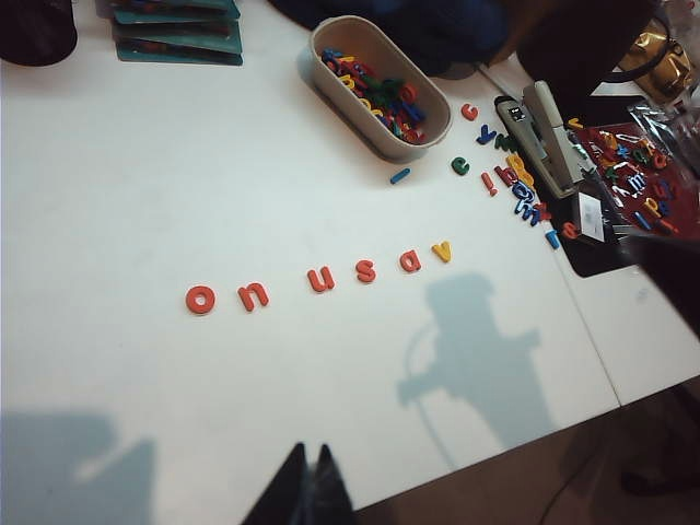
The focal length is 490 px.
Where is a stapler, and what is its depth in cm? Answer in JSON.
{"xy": [550, 155], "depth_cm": 67.0}
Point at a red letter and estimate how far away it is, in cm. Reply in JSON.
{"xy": [256, 289], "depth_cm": 46.6}
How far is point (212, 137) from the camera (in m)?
0.517
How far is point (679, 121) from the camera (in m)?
0.870
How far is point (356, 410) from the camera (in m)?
0.457
